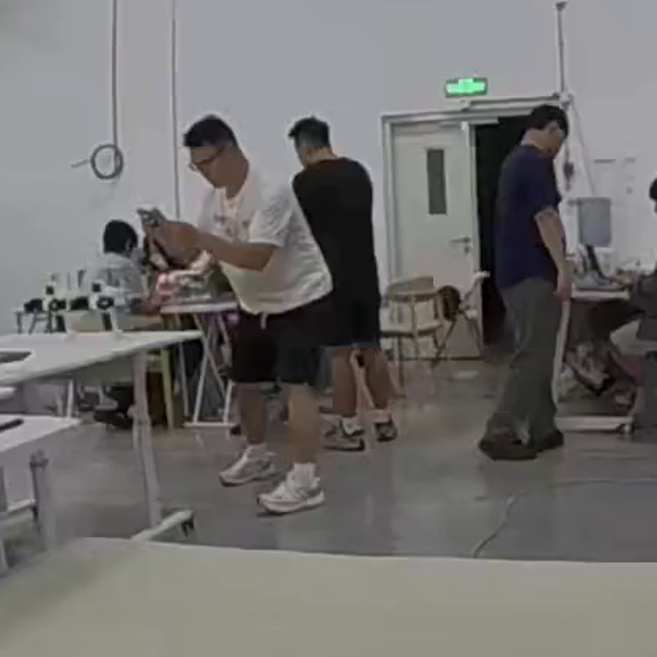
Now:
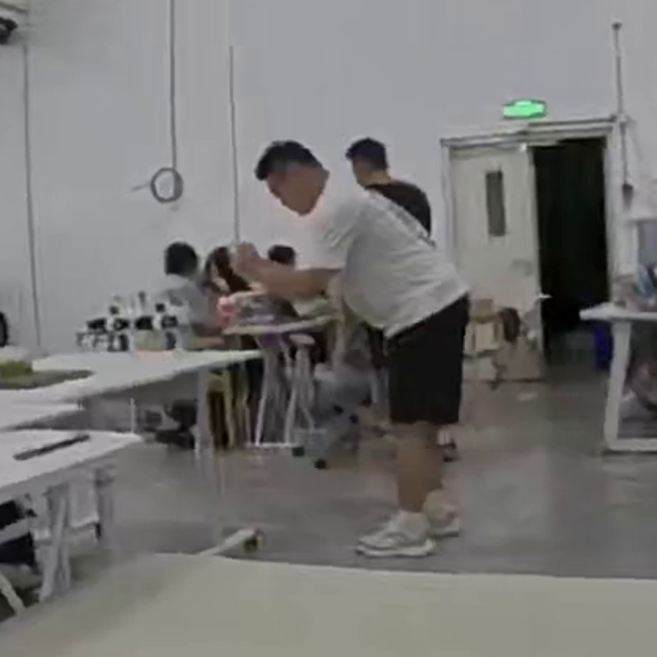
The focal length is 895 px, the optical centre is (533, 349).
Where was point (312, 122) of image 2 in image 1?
[246, 100]
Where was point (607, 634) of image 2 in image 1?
[532, 619]
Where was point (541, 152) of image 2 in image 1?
[482, 129]
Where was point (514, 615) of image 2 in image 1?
[441, 600]
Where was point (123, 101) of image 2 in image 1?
[64, 77]
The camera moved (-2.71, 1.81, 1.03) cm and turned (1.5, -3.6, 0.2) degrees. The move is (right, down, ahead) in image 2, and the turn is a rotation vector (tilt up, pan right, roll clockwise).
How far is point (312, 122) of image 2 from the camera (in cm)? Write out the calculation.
In image 1: (246, 100)
Lens distortion: too large to triangulate
Depth by eye ≈ 757.4 cm
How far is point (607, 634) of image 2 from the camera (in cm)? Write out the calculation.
In image 1: (532, 619)
Lens distortion: too large to triangulate
Depth by eye ≈ 127.0 cm
